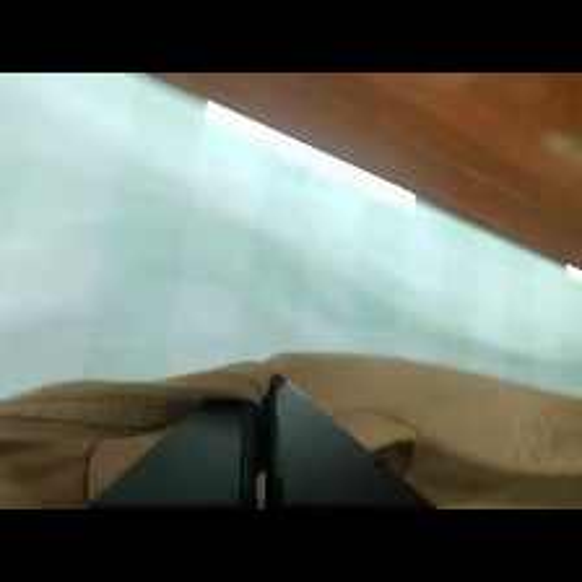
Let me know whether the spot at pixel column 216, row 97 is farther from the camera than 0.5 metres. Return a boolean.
False
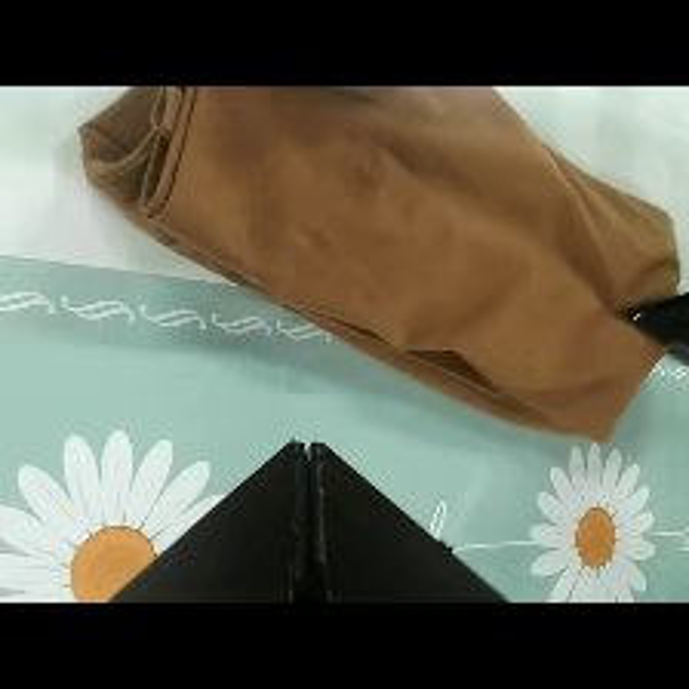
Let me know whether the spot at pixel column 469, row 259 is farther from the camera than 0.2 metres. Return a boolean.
True
